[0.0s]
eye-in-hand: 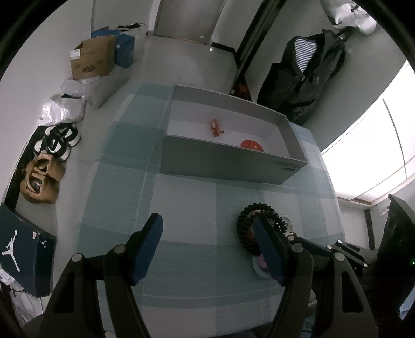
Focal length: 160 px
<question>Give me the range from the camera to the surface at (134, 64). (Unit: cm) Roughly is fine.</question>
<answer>101 centimeters</answer>
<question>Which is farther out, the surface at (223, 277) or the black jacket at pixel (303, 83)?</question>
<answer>the black jacket at pixel (303, 83)</answer>
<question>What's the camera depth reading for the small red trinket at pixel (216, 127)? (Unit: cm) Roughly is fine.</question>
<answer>23 centimeters</answer>
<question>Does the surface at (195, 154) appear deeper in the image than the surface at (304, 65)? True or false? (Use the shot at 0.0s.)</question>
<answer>false</answer>
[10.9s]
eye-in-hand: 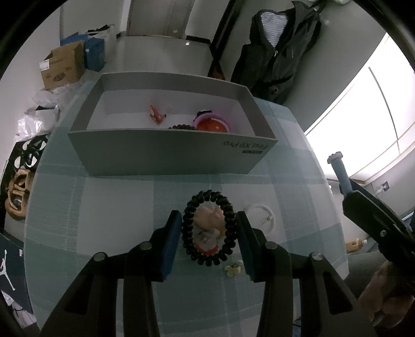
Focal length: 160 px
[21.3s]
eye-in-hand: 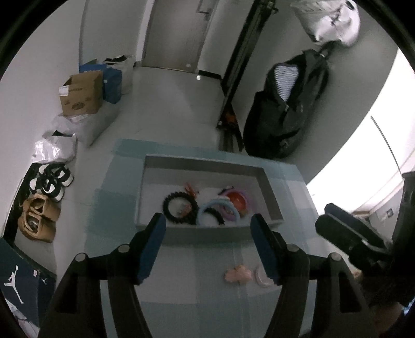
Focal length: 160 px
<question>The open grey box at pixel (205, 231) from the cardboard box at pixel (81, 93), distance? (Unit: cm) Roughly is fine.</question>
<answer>99 centimeters</answer>
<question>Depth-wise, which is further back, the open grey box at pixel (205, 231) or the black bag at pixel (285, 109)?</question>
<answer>the black bag</answer>
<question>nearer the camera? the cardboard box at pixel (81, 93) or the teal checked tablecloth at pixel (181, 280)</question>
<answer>the teal checked tablecloth</answer>
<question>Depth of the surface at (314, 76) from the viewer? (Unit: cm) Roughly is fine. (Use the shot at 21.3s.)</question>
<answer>34 centimeters</answer>
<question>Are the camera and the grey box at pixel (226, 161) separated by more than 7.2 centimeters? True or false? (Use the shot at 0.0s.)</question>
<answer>true</answer>
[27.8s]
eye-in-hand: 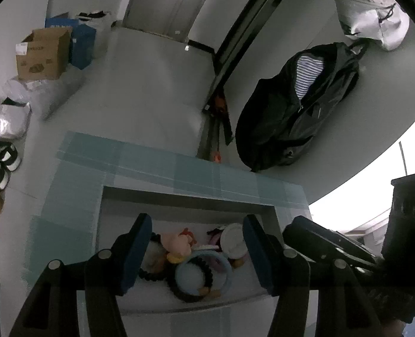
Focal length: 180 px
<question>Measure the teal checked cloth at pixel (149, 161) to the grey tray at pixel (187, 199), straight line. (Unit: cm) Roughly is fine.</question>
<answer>10 centimeters</answer>
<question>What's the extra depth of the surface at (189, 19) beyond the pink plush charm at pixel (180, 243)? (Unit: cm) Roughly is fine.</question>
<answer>147 centimeters</answer>
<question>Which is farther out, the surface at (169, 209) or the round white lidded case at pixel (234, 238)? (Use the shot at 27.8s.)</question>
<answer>the round white lidded case at pixel (234, 238)</answer>
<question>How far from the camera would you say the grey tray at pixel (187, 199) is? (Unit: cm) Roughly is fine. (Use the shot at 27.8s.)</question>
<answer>16 centimeters</answer>
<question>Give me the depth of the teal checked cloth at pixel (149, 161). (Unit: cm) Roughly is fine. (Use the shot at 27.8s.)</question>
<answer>23 centimeters</answer>
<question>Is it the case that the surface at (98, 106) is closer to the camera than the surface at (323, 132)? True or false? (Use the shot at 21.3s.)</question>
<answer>false</answer>
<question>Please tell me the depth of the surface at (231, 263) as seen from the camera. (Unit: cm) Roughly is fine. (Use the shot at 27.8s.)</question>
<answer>19 centimeters</answer>
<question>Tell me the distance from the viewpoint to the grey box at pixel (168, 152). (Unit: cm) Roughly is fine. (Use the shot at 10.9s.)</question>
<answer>13 centimeters</answer>
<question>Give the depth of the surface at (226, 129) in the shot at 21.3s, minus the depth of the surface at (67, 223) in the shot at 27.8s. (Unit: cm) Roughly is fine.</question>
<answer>102 centimeters</answer>
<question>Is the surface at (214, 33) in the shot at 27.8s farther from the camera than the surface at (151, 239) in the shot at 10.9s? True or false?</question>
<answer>true</answer>
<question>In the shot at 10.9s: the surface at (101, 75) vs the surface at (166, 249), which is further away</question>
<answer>the surface at (101, 75)</answer>
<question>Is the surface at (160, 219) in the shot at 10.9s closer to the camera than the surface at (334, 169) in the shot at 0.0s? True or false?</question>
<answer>true</answer>
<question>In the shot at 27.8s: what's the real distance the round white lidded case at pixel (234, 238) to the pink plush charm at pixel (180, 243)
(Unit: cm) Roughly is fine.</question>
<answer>7 centimeters</answer>
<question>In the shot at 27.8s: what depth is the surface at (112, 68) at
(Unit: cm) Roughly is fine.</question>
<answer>99 centimeters</answer>
